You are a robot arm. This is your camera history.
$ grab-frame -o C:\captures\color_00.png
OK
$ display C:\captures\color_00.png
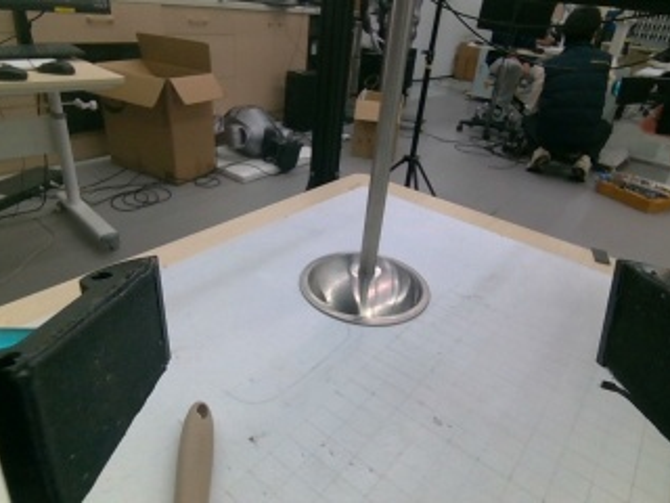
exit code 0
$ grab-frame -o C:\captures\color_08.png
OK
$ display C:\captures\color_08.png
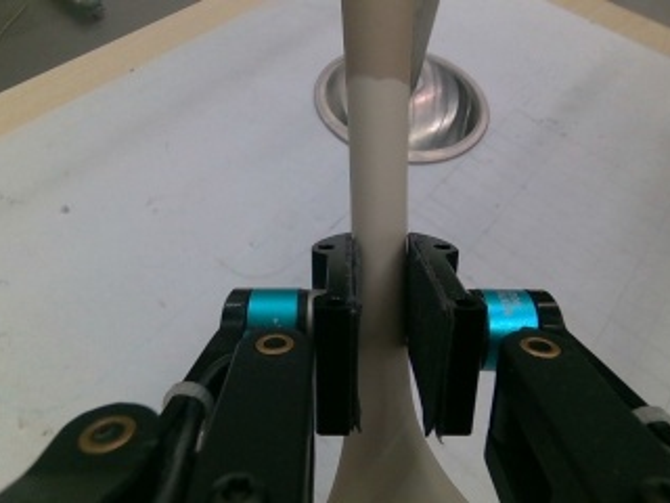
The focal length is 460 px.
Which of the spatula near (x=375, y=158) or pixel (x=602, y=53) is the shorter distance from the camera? The spatula near (x=375, y=158)
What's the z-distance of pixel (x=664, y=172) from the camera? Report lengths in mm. 367 mm
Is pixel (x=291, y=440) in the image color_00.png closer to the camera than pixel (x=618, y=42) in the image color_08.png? Yep
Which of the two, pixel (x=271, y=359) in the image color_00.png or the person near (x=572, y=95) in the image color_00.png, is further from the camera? The person near (x=572, y=95) in the image color_00.png
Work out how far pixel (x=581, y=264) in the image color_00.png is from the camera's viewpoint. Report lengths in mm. 621 mm
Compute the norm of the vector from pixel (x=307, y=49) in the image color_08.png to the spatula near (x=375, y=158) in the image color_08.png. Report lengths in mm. 363 mm
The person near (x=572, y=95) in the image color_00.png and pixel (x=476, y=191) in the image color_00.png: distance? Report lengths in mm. 928 mm
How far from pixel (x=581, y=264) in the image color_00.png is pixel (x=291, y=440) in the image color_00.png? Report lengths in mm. 483 mm
